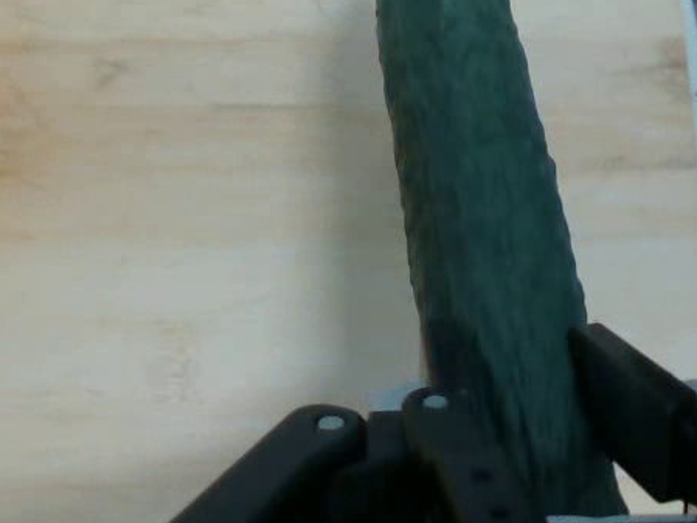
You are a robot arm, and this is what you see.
Less than 8.4 cm from the camera: is that where the cucumber near [486, 235] is? no
Less than 15 cm from the camera: is that where pixel [154, 120] is? no
Less than 40 cm from the camera: is that where pixel [308, 427] is? yes
Less than 20 cm from the camera: is that where pixel [93, 438] is? no
Less than 30 cm from the camera: is that where pixel [86, 520] is? yes
Less than 10 cm from the camera: is that where pixel [13, 379] is? no
Would you say pixel [295, 252] sits under 10 cm away from the camera? no
Need depth of pixel [306, 342] from the camera. [centimeters] 25.5 cm
